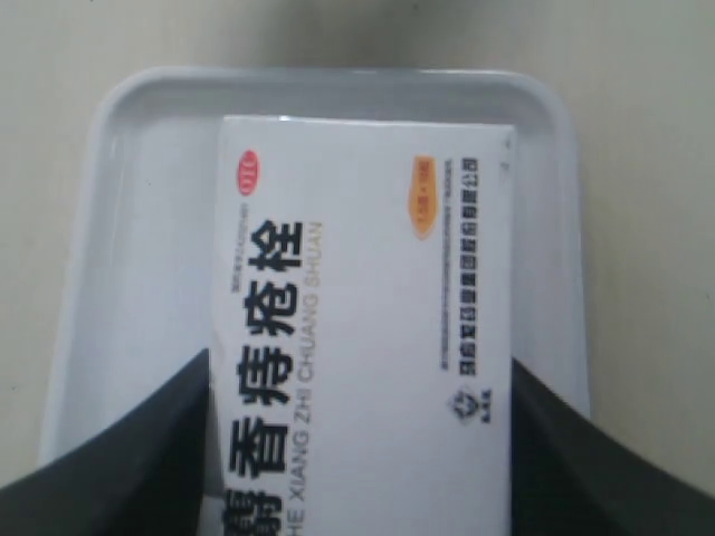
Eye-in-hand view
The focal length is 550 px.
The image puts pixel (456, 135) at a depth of 96 mm.
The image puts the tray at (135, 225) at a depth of 226 mm.
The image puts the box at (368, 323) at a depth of 91 mm.
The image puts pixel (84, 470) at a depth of 67 mm.
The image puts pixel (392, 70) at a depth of 231 mm.
